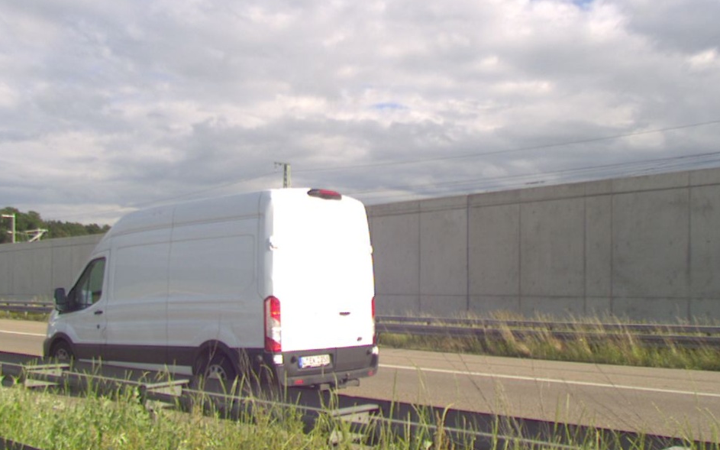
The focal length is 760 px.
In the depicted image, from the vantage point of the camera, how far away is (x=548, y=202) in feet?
28.1

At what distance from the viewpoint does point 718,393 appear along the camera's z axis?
11.9m

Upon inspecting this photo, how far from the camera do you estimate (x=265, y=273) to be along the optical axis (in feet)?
28.9

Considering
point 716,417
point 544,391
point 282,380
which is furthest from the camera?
point 716,417

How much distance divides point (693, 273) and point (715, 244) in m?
1.04

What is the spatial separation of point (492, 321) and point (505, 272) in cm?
59

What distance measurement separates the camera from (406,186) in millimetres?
7721

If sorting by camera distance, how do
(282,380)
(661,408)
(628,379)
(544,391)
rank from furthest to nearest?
(628,379) > (661,408) > (282,380) > (544,391)

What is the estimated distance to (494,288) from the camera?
732 centimetres

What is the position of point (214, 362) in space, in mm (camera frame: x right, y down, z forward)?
(-1797, 1647, 9267)

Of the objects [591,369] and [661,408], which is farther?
[591,369]

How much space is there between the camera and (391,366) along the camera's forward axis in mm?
7798

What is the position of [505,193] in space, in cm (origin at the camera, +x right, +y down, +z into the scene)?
(145, -30, 766)

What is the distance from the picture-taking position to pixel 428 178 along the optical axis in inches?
297

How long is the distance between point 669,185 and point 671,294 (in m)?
3.28

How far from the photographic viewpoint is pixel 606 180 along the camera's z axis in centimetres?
2525

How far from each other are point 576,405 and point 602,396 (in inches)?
50.4

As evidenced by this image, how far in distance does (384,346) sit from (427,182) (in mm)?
1643

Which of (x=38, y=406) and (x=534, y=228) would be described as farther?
(x=38, y=406)

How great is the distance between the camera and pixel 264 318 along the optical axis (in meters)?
8.73

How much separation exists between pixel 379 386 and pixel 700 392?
6.85 m

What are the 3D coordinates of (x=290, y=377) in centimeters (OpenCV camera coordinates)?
(-77, 165, 838)
